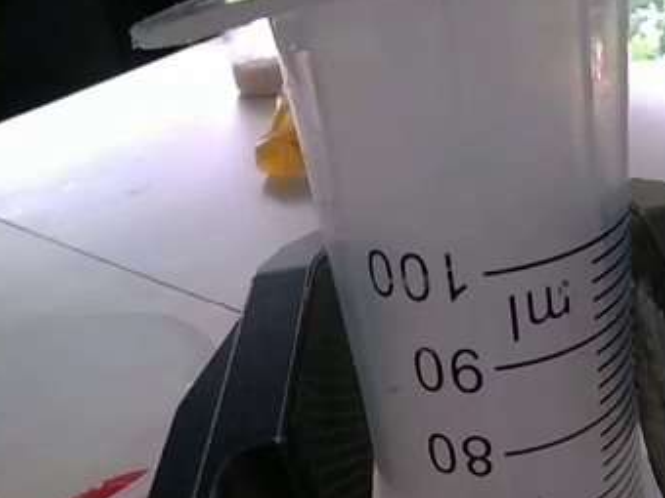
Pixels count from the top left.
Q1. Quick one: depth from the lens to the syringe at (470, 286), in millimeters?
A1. Roughly 75mm

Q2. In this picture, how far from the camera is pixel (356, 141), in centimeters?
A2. Roughly 7.3cm

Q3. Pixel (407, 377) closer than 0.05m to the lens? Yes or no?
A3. No

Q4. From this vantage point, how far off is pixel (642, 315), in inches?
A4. Roughly 3.1in

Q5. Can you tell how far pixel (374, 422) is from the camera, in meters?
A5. Roughly 0.086m

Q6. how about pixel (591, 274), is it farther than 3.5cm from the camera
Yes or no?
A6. Yes

